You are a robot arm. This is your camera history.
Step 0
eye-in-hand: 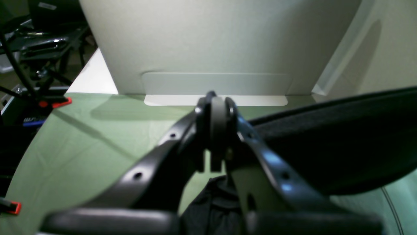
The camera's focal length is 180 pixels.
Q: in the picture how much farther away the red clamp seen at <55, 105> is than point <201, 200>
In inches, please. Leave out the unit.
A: 7.5
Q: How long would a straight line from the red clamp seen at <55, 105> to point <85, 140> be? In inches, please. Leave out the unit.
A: 8.2
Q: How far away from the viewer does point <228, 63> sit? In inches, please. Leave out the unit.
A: 22.9
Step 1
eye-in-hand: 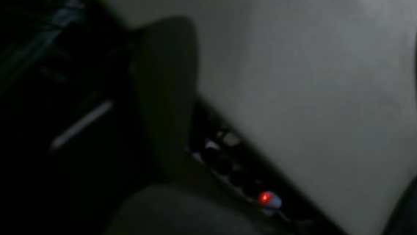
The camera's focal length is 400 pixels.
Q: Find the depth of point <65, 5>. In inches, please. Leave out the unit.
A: 37.0
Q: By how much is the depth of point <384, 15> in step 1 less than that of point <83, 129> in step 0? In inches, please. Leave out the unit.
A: 12.0
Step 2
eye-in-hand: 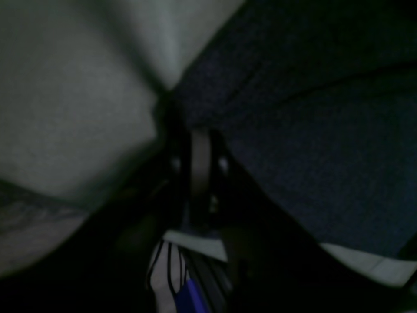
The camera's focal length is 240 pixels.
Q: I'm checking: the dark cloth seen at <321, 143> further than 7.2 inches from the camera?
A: no
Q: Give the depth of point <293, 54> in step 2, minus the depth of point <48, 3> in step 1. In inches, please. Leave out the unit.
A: -33.1
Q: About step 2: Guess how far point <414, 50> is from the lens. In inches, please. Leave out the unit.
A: 5.1
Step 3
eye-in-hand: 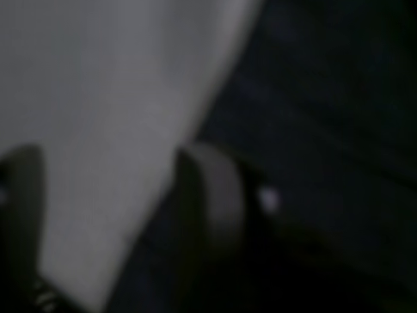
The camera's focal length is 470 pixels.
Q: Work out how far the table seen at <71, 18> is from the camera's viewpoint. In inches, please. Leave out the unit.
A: 7.8
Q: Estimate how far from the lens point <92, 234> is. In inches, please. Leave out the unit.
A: 7.0
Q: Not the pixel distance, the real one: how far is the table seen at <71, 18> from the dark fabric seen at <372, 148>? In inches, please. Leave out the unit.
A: 5.6
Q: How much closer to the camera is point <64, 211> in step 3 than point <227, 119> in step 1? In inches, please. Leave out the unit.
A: 3.7
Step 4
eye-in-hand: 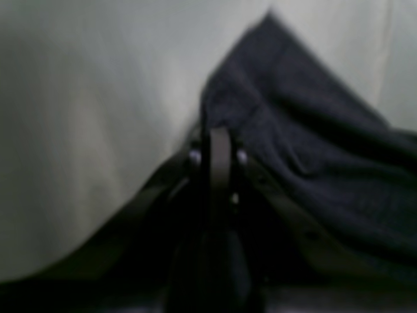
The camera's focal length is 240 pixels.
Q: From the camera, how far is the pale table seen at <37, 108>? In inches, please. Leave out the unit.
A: 5.2
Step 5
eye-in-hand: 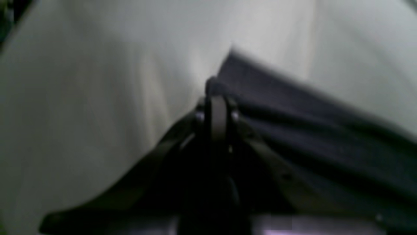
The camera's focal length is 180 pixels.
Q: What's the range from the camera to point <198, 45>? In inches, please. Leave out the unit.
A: 8.3
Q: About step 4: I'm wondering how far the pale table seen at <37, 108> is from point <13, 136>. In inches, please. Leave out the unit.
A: 0.8
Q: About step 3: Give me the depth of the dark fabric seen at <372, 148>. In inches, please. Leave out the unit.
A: 8.8
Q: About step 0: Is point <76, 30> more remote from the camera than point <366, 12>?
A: yes
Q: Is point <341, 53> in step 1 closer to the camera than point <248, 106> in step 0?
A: yes
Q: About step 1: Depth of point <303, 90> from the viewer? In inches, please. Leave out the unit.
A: 10.4
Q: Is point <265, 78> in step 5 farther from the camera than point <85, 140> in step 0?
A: no
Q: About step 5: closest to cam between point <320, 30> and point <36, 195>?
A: point <36, 195>
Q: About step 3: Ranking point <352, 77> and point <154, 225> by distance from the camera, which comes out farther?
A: point <352, 77>
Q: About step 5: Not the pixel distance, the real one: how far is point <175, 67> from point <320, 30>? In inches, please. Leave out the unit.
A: 8.1
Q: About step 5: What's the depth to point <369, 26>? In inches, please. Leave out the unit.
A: 10.1
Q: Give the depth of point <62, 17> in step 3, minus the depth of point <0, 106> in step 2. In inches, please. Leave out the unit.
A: 4.9
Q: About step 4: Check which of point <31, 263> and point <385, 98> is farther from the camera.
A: point <385, 98>
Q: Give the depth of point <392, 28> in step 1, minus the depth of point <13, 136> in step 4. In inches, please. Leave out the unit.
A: 5.0
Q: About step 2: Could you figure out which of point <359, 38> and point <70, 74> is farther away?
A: point <359, 38>
